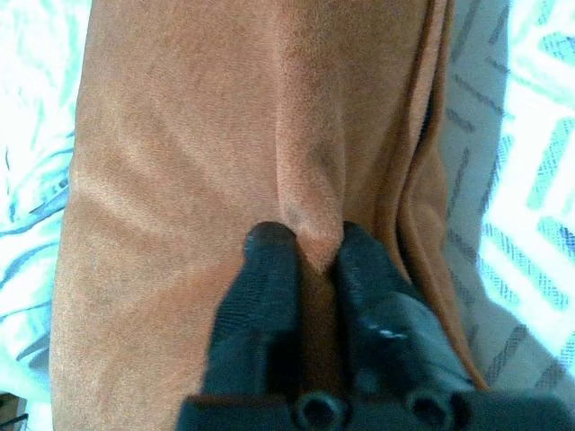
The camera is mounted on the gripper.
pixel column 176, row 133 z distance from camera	12.4 cm.
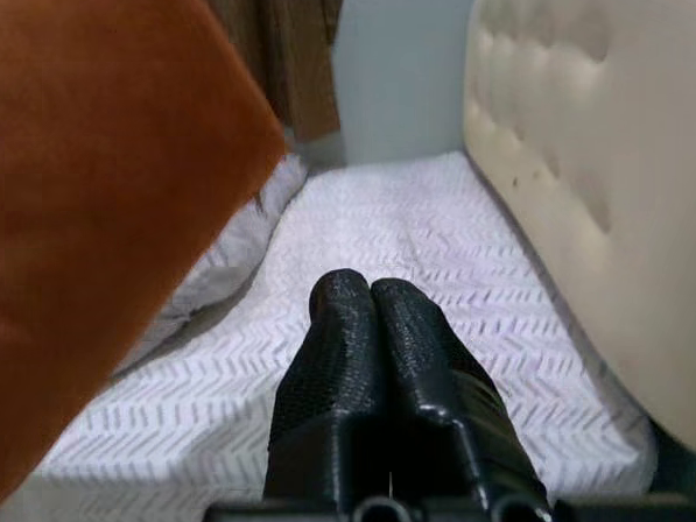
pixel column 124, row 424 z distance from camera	51.1 cm.
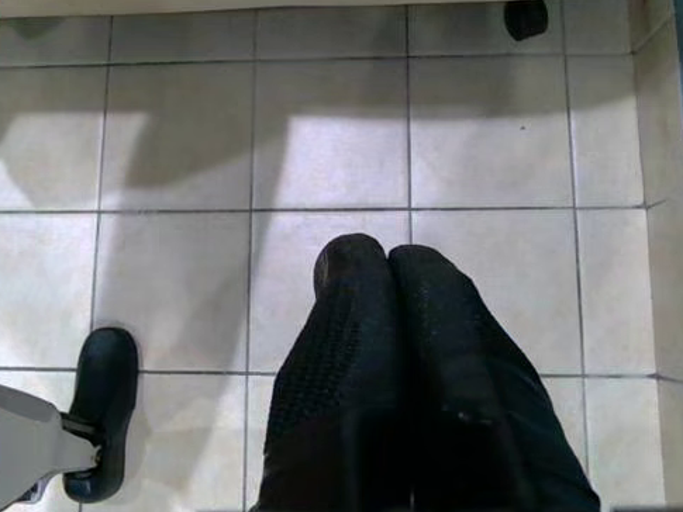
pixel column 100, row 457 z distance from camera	60.9 cm.
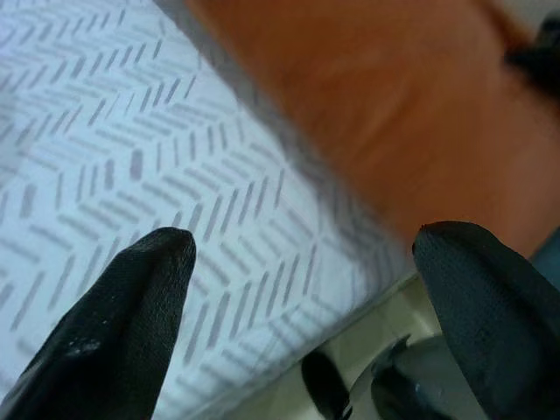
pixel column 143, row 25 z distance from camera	35.3 cm.
